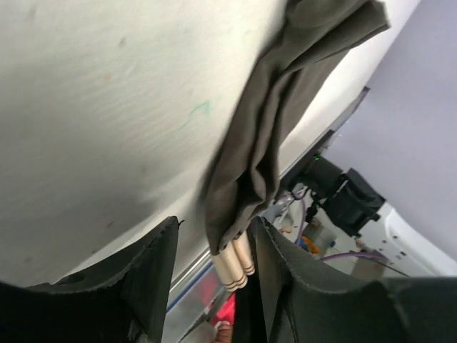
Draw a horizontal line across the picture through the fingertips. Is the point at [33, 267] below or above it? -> below
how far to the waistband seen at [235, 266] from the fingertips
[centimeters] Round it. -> 7 cm
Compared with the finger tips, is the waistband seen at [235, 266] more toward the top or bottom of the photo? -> bottom
